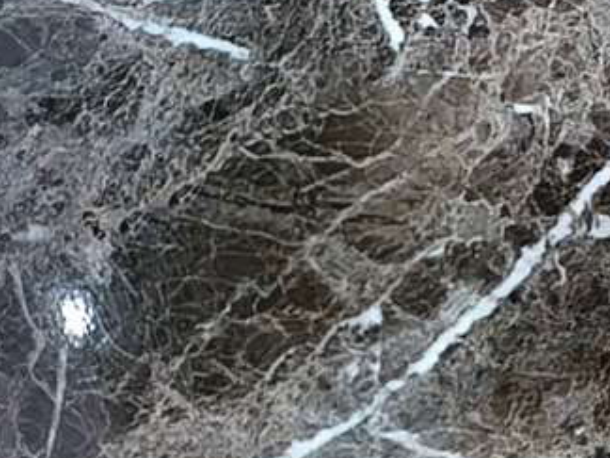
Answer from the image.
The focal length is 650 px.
Query: What's the 3D distance pixel (240, 78) to pixel (497, 274)?
Result: approximately 0.115 m
Query: Q: distance between pixel (296, 330) and pixel (89, 279)?
Result: approximately 0.074 m
Query: What is the distance between the camera and pixel (89, 279)?
Result: approximately 0.219 m
Query: What distance is there between pixel (174, 166) and pixel (360, 140)?
Result: approximately 0.066 m
Query: distance from camera to pixel (296, 330)?
Result: approximately 0.220 m
Query: What's the distance to pixel (497, 274) from the camera position?
Result: approximately 0.223 m
Query: I'd like the distance from the camera to pixel (360, 140).
Result: approximately 0.224 m
